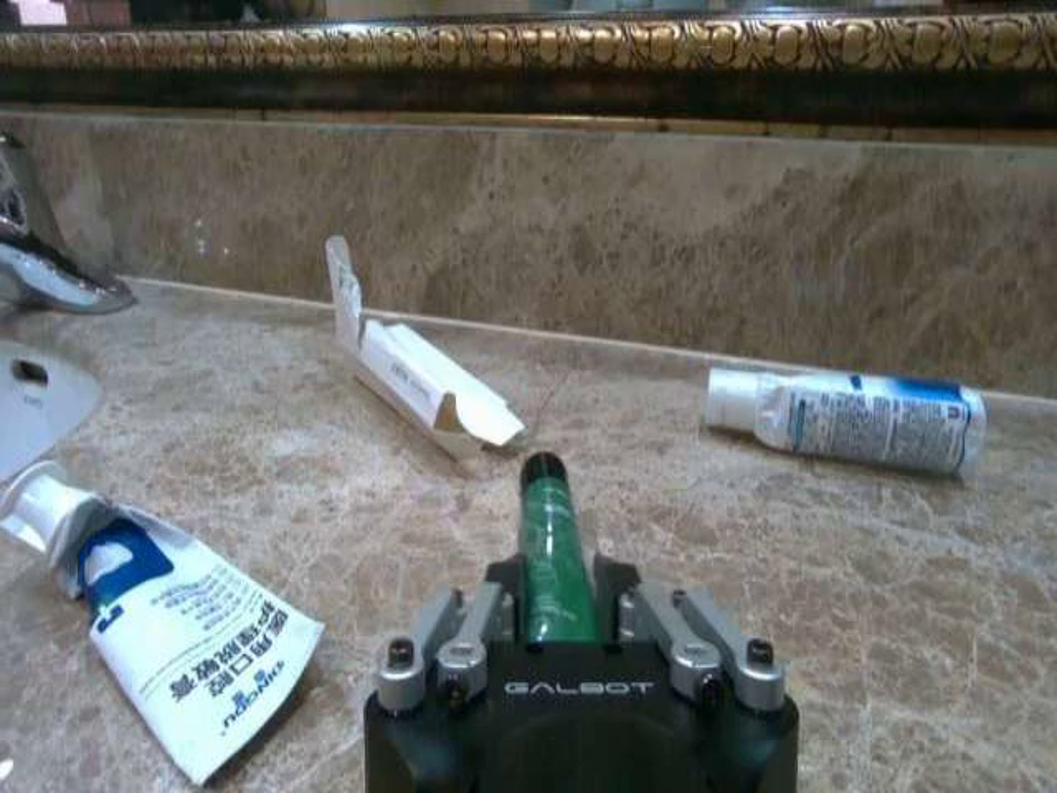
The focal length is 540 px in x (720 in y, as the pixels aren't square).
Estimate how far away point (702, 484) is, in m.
0.290
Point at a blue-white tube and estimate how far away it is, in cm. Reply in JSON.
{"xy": [851, 418], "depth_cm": 29.2}
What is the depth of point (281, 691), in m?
0.180
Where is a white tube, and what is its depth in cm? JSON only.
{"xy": [167, 630], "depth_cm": 19.5}
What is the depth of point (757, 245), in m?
0.389
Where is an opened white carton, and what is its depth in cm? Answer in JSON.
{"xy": [421, 370], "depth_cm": 30.5}
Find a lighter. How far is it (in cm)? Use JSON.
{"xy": [554, 546], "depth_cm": 20.7}
